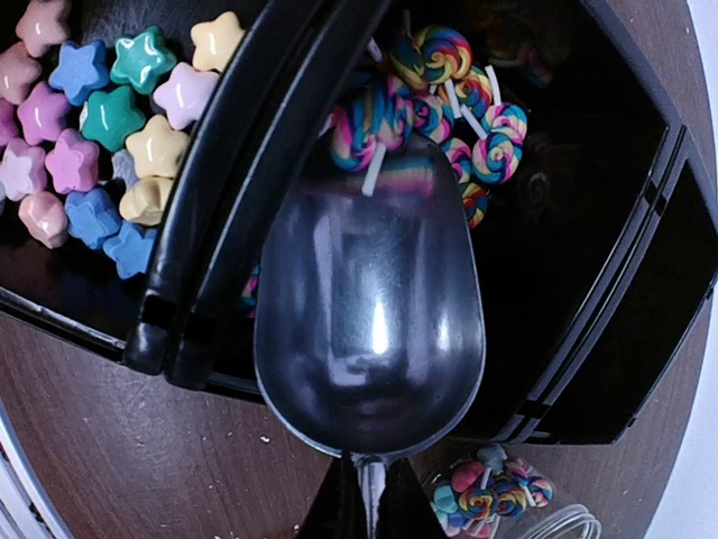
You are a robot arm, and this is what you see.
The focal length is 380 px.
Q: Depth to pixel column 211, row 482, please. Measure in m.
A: Around 0.184 m.
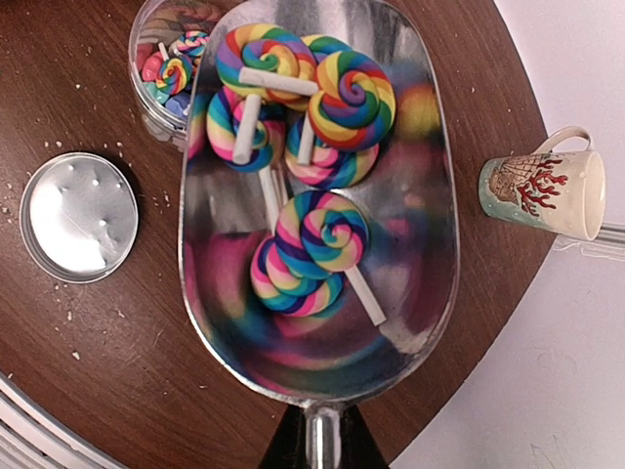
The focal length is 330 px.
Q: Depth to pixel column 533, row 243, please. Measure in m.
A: Around 0.451 m.
